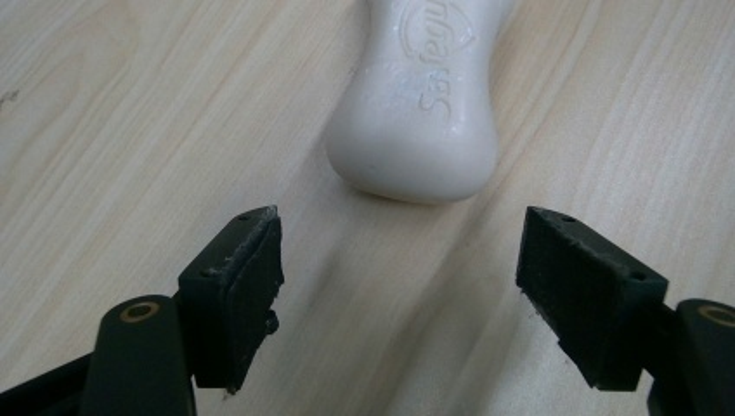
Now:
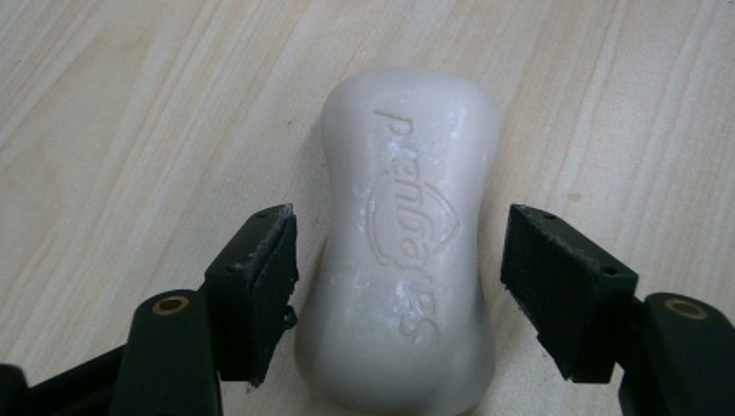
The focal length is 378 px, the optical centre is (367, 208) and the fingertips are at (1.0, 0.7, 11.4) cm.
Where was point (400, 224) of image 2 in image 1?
[427, 30]
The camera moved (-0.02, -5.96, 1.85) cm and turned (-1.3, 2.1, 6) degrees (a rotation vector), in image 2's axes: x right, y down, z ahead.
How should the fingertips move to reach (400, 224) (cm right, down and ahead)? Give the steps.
Match in image 1: (427, 30)
Lens distortion: small
With the camera's turn undone = (427, 30) rotated by (1.3, -2.1, -6) degrees = (394, 16)
Shift in y = 16 − 224 = -208 px
Pixels from centre = 16 − 208 = -192 px
Depth = (focal length × move down − pixels from centre × move ahead) / shift = (378 × (-5.96) − (-192) × 1.85) / (-208) = (-2252.88 − (-355.2)) / (-208) = -1897.68 / (-208) = 9.1 cm
Right of the camera = (x − centre x) × depth / focal length = (400 − 367) × 9.1 / 378 = 0.8 cm
Down from the camera = (y − centre y) × depth / focal length = (224 − 208) × 9.1 / 378 = 0.4 cm
Offset = (right, down, depth) − fingertips = (0.8, 0.4, 9.1) − (1.0, 0.7, 11.4) = (-0.2, -0.3, -2.3) cm
Between the fingers? maybe
